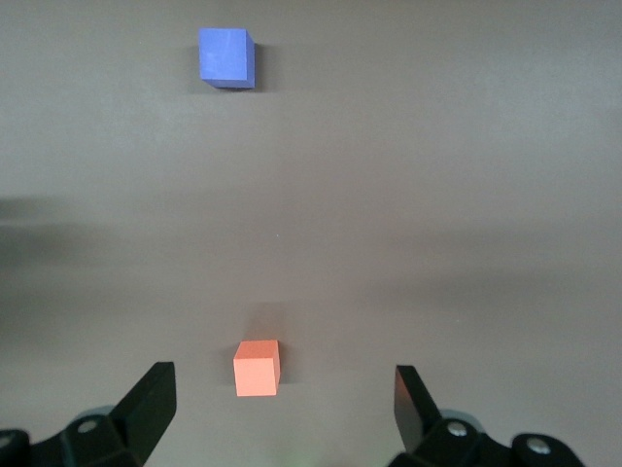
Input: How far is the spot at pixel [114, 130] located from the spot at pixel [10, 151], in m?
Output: 0.162 m
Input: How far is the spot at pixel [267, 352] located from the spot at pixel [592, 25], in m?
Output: 0.655 m
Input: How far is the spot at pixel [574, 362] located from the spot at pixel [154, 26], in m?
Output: 0.831 m
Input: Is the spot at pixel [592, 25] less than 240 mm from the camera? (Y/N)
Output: N
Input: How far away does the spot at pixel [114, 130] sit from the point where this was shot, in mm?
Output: 547 mm
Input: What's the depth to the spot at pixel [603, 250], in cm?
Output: 57.8 cm
